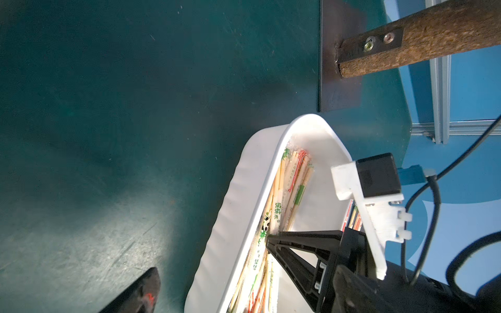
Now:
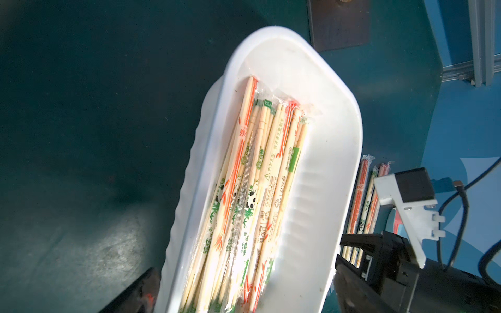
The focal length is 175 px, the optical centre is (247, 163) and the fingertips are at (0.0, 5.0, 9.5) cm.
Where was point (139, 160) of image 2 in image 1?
[194, 188]
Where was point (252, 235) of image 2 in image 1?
[262, 253]
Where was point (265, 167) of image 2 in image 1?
[279, 199]
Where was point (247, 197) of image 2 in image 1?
[263, 221]
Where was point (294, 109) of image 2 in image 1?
[304, 156]
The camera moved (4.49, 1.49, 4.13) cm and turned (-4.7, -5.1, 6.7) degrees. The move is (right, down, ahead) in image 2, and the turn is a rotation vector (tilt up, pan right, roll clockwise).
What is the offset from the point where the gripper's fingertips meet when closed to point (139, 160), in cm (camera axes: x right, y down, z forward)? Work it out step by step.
Same point in image 1: (194, 188)
Lens distortion: small
Corrected for the turn = (194, 188) rotated by (4.7, 5.1, -6.7) degrees = (213, 178)
Shift in x = 213 − 139 = 74 px
Pixels from centre = 213 − 247 = -34 px
Depth = (focal length × move right − pixels from centre × move ahead) / shift = (175 × 4.49 − (-34) × 4.13) / 74 = (785.75 − (-140.42)) / 74 = 926.17 / 74 = 12.5 cm
Right of the camera = (x − centre x) × depth / focal length = (139 − 247) × 12.5 / 175 = -7.7 cm
Down from the camera = (y − centre y) × depth / focal length = (160 − 163) × 12.5 / 175 = -0.2 cm
From the fingertips = (right, down, depth) − fingertips = (-7.7, -0.2, 12.5) − (0.0, 5.0, 9.5) = (-7.7, -5.2, 3.0) cm
Between the fingers? no
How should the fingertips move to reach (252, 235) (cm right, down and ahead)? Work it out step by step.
Same point in image 1: (262, 253)
Lens distortion: small
Corrected for the turn = (262, 253) rotated by (4.7, 5.1, -6.7) degrees = (286, 234)
Shift in x = 286 − 252 = 34 px
Pixels from centre = 286 − 247 = 39 px
Depth = (focal length × move right − pixels from centre × move ahead) / shift = (175 × 4.49 − 39 × 4.13) / 34 = (785.75 − 161.07) / 34 = 624.68 / 34 = 18.4 cm
Right of the camera ≈ 0.5 cm
Down from the camera ≈ 7.0 cm
From the fingertips = (right, down, depth) − fingertips = (0.5, 7.0, 18.4) − (0.0, 5.0, 9.5) = (0.5, 2.0, 8.9) cm
Between the fingers? no
